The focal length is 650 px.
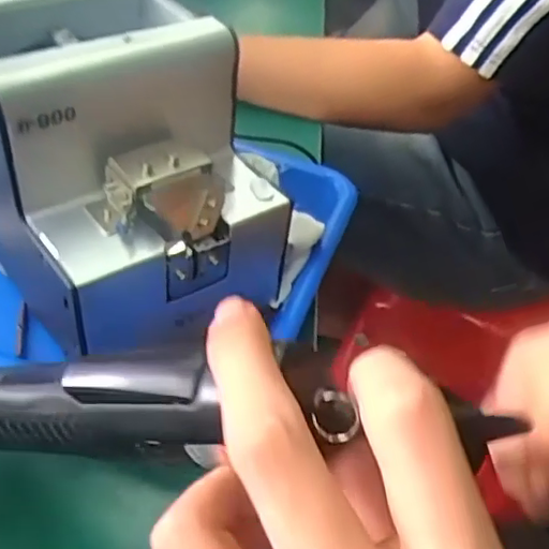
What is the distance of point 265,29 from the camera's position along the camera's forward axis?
0.969m

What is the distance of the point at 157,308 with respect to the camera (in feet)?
1.056

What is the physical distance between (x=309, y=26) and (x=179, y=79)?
724mm

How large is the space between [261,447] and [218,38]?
0.773 feet

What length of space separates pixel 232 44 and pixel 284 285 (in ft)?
0.453

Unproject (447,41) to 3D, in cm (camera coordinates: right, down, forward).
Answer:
(13.8, -18.6, 53.9)

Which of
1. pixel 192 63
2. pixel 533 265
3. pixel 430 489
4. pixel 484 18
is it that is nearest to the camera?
pixel 430 489

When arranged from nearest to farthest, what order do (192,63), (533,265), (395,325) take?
1. (192,63)
2. (533,265)
3. (395,325)

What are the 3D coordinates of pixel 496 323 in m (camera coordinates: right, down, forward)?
(0.266, 0.059, 0.790)

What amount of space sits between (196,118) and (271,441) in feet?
0.767

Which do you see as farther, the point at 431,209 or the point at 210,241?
the point at 431,209

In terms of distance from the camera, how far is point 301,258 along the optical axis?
39.2cm

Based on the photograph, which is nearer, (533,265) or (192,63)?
(192,63)

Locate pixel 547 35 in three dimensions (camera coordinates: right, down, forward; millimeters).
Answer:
(215, -188, 537)

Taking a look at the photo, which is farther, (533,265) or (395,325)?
(395,325)

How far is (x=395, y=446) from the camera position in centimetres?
14.2

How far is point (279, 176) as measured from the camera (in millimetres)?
453

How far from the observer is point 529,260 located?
2.320 ft

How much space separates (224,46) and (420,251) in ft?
1.518

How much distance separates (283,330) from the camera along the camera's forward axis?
0.374 meters

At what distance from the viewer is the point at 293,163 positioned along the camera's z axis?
1.534 feet

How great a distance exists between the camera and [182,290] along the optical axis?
327 mm

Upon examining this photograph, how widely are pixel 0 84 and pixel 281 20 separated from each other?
75.7cm
